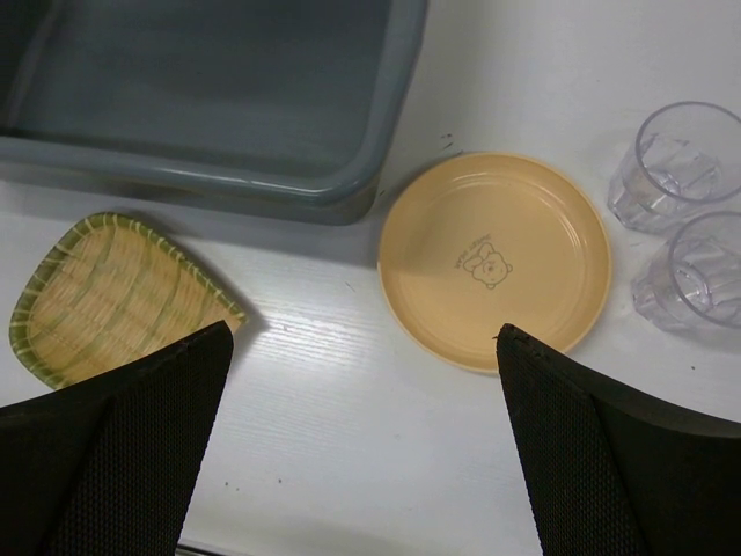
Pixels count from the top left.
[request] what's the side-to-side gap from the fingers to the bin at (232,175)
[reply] 0.096 meters left
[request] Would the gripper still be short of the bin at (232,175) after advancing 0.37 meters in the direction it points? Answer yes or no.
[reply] No
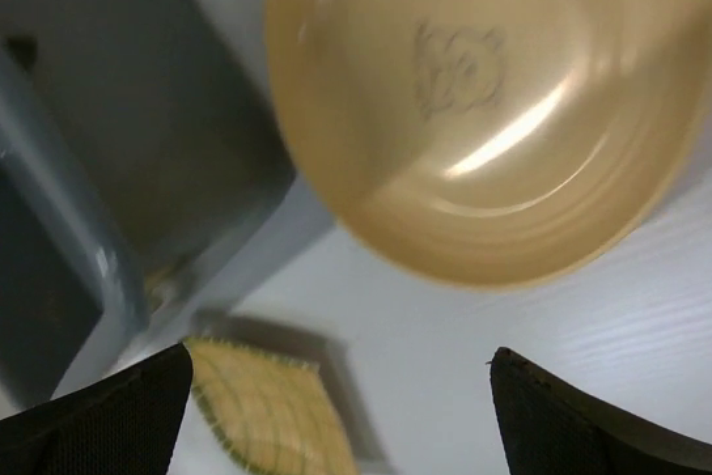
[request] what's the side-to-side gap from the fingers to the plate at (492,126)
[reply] 0.065 meters right
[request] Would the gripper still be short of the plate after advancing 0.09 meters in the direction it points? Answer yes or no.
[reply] Yes
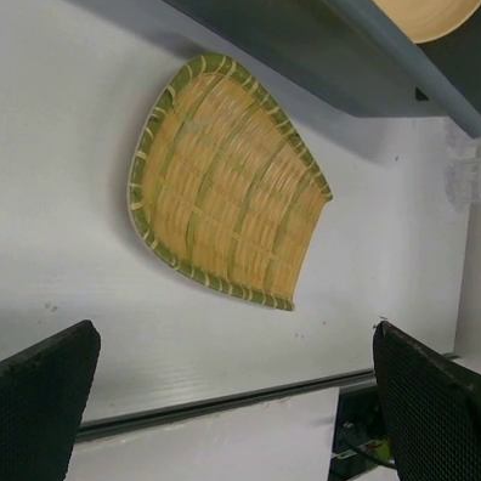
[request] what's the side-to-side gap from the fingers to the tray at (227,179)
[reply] 0.016 meters left
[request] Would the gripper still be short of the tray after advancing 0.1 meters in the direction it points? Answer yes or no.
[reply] Yes
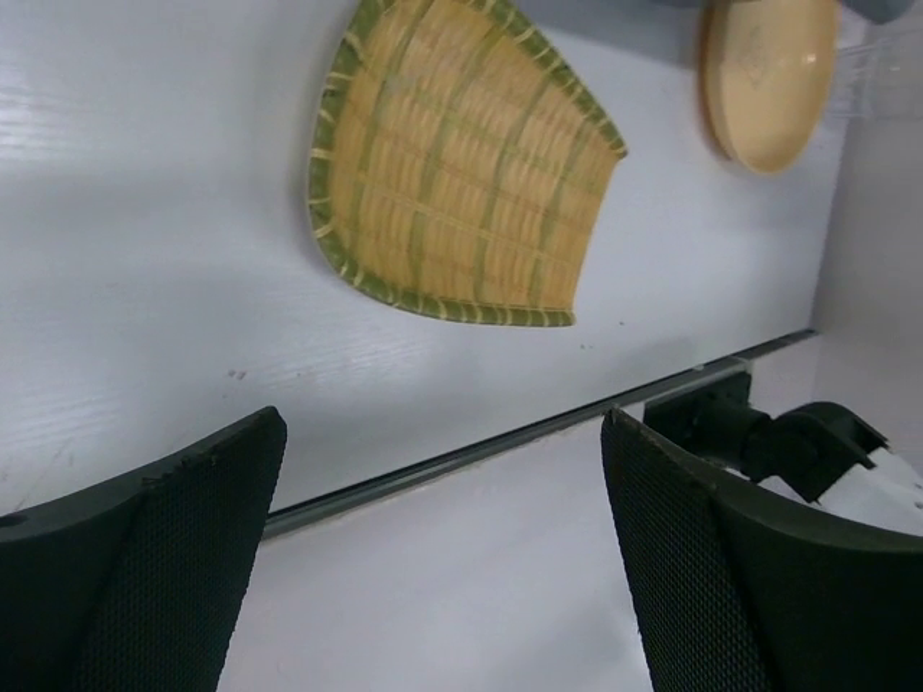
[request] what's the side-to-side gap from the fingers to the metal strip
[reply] 0.037 meters right
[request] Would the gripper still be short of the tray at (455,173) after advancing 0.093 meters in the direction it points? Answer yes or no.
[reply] Yes
